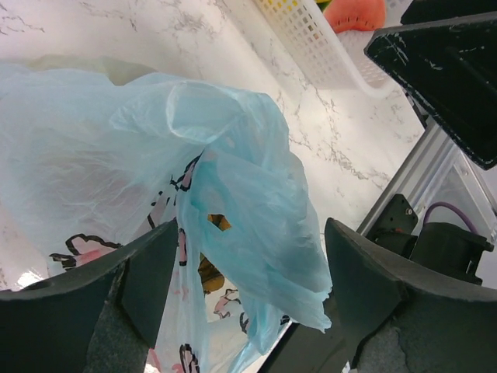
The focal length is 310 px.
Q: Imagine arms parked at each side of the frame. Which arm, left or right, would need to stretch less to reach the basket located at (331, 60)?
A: right
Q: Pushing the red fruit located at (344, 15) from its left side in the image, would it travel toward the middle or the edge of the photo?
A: the edge
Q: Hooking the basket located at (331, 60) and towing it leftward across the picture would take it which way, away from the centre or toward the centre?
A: toward the centre
